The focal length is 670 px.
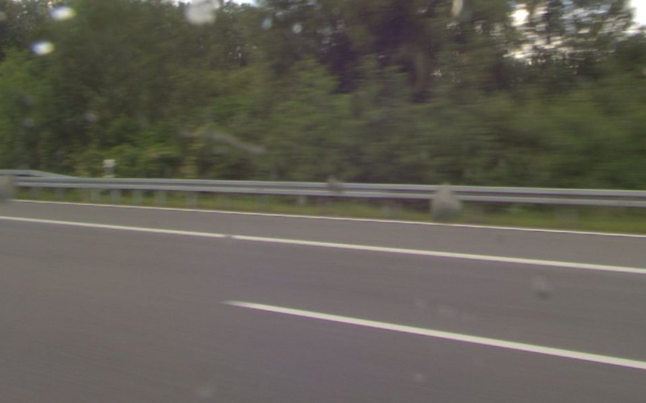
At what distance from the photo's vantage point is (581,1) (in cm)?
2928

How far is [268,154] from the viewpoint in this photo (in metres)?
20.4

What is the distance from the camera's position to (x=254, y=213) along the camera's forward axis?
54.8ft

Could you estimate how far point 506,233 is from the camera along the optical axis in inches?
475

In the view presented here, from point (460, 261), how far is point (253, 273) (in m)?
2.78

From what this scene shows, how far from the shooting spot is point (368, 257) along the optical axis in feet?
30.7

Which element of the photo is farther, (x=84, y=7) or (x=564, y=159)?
(x=84, y=7)

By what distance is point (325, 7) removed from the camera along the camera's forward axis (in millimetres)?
30805

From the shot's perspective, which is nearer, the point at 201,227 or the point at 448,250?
the point at 448,250

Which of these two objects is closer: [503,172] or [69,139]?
[503,172]

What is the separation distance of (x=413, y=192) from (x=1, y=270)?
29.3 ft

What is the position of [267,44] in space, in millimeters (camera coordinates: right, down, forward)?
(-2572, -6992, 30598)

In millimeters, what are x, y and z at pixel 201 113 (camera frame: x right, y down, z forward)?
(-4265, -2990, 23608)

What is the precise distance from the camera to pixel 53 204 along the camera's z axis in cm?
1951

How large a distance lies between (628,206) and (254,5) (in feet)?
72.9

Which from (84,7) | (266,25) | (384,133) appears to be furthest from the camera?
(266,25)

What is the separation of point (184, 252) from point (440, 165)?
830 centimetres

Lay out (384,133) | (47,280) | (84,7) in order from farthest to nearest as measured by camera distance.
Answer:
(84,7) → (384,133) → (47,280)

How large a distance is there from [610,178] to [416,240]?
6.46m

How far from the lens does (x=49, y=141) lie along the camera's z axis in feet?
86.4

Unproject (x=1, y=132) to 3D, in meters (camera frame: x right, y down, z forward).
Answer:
(-14.01, -2.95, 29.83)

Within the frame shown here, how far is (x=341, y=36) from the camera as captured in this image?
30.2m

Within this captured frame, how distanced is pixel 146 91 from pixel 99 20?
362 cm
